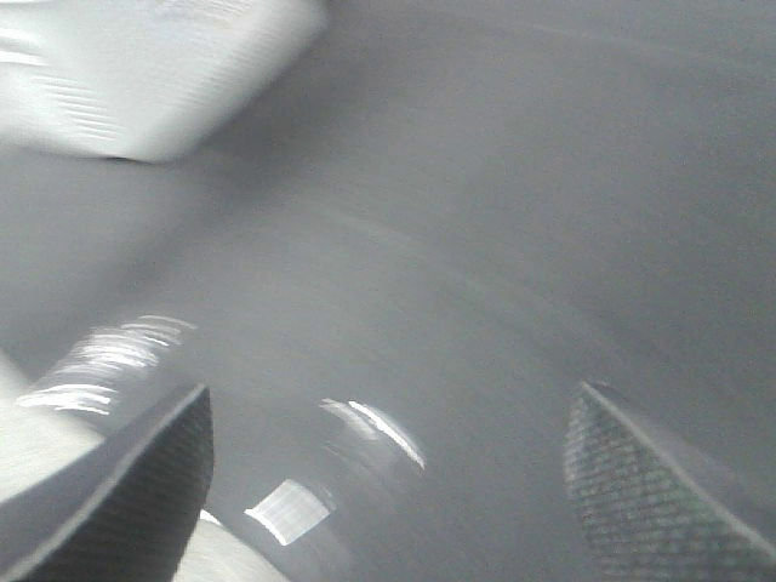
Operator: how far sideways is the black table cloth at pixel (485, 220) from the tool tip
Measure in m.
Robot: Right: 0.084m
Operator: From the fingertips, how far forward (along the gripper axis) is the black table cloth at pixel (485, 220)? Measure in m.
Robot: 0.358m
